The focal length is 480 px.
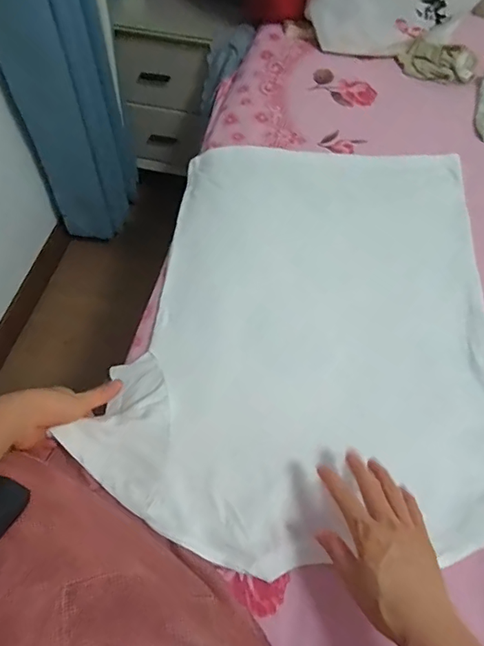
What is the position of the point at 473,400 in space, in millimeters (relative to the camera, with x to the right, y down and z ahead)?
(295, 99, 605)

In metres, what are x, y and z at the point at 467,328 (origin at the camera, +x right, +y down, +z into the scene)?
(0.315, 0.007, 0.660)

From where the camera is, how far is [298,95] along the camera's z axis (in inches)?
34.75

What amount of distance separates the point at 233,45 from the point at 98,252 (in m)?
0.66

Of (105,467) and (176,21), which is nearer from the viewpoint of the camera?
(105,467)

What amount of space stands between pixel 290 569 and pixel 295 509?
59 mm

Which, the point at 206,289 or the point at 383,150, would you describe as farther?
the point at 383,150

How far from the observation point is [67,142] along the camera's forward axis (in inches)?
44.58

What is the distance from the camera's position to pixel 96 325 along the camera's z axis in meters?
1.26

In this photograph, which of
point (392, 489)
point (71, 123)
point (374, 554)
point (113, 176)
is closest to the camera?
point (374, 554)

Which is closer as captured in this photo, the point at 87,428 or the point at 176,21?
the point at 87,428

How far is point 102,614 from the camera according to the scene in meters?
0.38

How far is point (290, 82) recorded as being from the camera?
899 mm

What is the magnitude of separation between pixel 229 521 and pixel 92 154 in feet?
3.23

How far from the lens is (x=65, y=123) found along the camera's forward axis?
3.597ft

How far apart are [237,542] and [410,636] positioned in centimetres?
20.2

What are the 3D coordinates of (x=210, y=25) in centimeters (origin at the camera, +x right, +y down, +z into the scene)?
(-8.0, -74.7, 118.1)

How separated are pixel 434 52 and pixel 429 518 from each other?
33.43 inches

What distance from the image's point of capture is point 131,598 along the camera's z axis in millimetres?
385

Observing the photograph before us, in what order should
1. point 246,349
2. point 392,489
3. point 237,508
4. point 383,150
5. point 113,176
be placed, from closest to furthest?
point 392,489 < point 237,508 < point 246,349 < point 383,150 < point 113,176

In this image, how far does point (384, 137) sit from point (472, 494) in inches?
23.89

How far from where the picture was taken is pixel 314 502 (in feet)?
1.78

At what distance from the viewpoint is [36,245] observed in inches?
49.08
